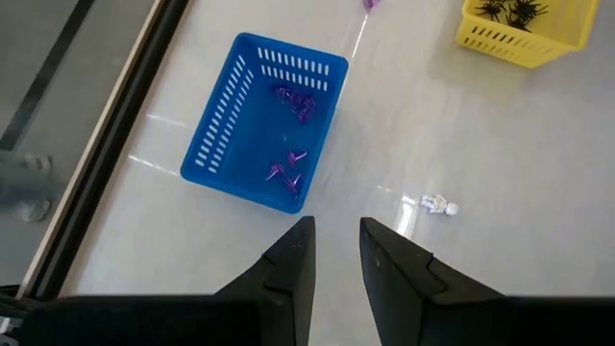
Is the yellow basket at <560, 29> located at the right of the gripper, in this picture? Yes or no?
Yes
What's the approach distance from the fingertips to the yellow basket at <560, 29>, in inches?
10.2 in
